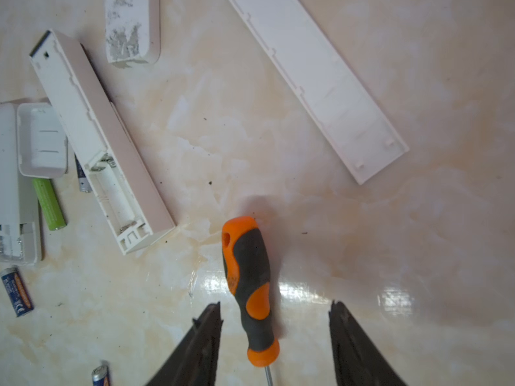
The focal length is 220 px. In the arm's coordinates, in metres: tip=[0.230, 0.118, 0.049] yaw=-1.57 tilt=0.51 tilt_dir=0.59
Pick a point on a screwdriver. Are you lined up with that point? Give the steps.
Screwdriver: pixel (249, 283)
Going straight down, the gripper lands at: (290, 275)
Gap right in the image ~ -0.017 m
Gap up in the image ~ 0.003 m
Image right, in the arm's axes = (cos(yaw), sin(yaw)) = (cos(-1.57), sin(-1.57)) = (0.001, -1.000)
Image up, in the arm's axes = (-sin(yaw), cos(yaw)) = (1.000, 0.001)
Move = gap right * image right + gap up * image up = -0.017 * (0.001, -1.000) + 0.003 * (1.000, 0.001) = (0.003, 0.017) m
Target = tip + move = (0.230, 0.118) + (0.003, 0.017) = (0.233, 0.135) m
Length of the move = sqrt(0.003**2 + 0.017**2) = 0.017 m
Lined up (within 0.02 m)? 0.017 < 0.02, so yes
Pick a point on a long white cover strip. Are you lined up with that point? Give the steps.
Long white cover strip: pixel (317, 84)
Going straight down, the gripper lands at: (290, 275)
Gap right in the image ~ 0.016 m
Gap up in the image ~ 0.104 m
Image right, in the arm's axes = (cos(yaw), sin(yaw)) = (cos(-1.57), sin(-1.57)) = (0.001, -1.000)
Image up, in the arm's axes = (-sin(yaw), cos(yaw)) = (1.000, 0.001)
Move = gap right * image right + gap up * image up = 0.016 * (0.001, -1.000) + 0.104 * (1.000, 0.001) = (0.104, -0.016) m
Target = tip + move = (0.230, 0.118) + (0.104, -0.016) = (0.334, 0.102) m
Length of the move = sqrt(0.104**2 + (-0.016)**2) = 0.105 m
Lined up (within 0.02 m)? 0.105 >= 0.02, so no
